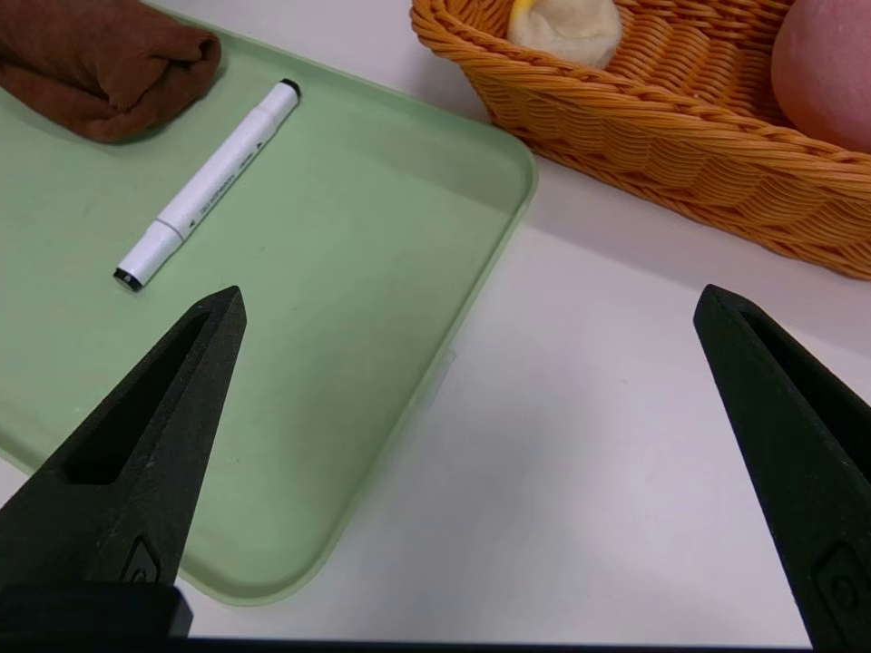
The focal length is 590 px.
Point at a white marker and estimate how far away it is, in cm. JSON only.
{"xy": [169, 232], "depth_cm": 30.0}
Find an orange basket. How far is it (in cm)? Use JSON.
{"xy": [664, 123], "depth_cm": 23.3}
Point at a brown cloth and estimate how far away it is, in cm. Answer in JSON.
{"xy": [104, 64], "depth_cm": 30.4}
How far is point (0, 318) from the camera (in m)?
0.30
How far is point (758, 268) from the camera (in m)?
0.30
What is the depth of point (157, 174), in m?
0.33
